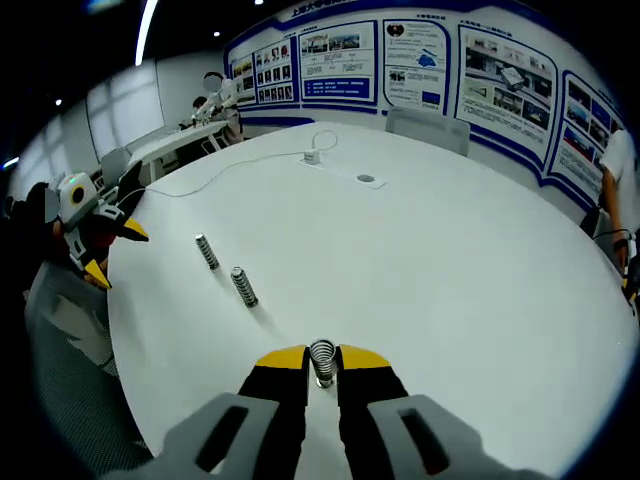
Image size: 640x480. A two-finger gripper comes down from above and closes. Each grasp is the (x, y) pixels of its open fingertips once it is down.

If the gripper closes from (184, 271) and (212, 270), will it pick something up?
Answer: No

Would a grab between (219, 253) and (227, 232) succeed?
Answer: No

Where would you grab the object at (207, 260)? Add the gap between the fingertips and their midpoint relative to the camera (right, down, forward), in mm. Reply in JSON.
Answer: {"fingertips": [[204, 266], [209, 241]], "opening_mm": 52, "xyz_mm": [-161, 8, 259]}

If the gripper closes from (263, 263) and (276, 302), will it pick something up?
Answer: No

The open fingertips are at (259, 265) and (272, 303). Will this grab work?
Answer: No

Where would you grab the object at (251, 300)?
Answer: [[231, 287], [258, 291]]

